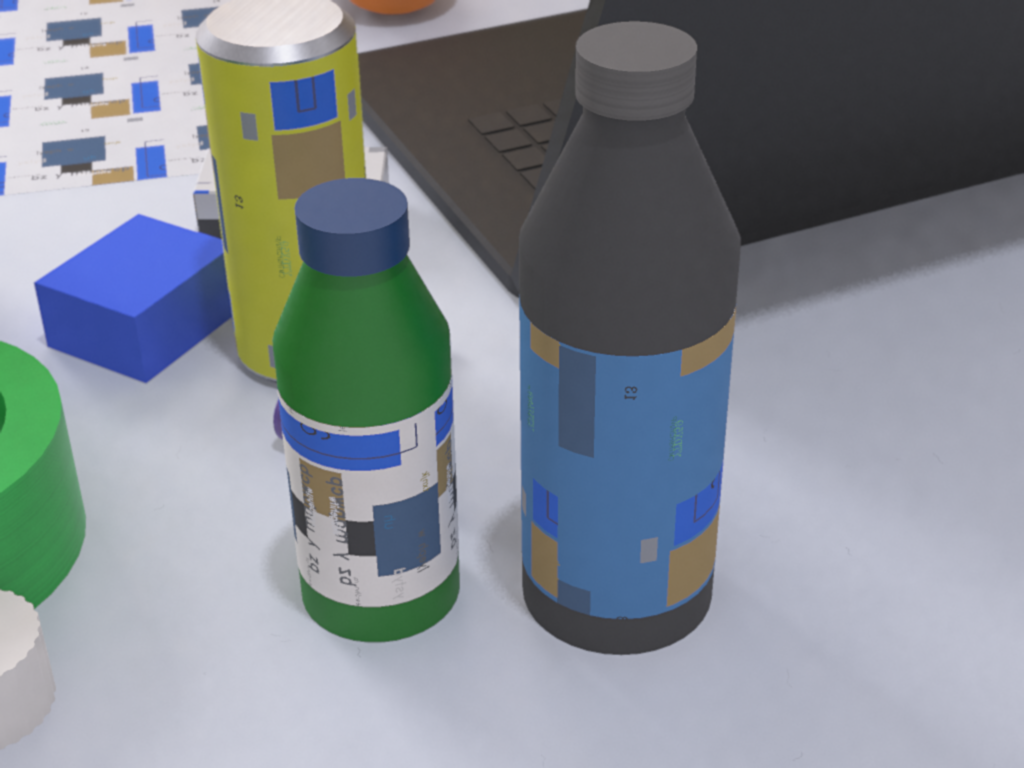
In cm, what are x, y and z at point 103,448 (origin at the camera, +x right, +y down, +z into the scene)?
(-14.3, 2.3, 57.3)

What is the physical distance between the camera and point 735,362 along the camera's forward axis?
2.007 ft

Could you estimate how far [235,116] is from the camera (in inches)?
21.16

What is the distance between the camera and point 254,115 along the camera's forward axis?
0.535 metres

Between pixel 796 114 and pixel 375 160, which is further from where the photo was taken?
pixel 375 160

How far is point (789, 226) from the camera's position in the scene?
0.683 metres

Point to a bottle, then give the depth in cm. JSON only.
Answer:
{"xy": [367, 419], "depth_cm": 44.5}

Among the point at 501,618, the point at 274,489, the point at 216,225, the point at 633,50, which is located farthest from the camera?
the point at 216,225

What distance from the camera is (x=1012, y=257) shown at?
0.670 meters

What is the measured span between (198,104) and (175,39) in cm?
8.1

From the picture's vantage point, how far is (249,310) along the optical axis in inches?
23.03

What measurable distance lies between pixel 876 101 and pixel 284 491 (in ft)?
0.883

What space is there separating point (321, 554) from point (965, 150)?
0.356 metres

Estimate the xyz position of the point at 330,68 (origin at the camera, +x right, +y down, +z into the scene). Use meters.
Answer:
(-0.059, -0.103, 0.533)

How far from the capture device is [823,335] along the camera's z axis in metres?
0.626

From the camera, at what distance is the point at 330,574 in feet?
1.581

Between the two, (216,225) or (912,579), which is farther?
(216,225)

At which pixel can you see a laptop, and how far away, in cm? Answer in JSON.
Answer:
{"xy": [757, 113], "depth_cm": 59.7}

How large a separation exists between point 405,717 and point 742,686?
9.8cm
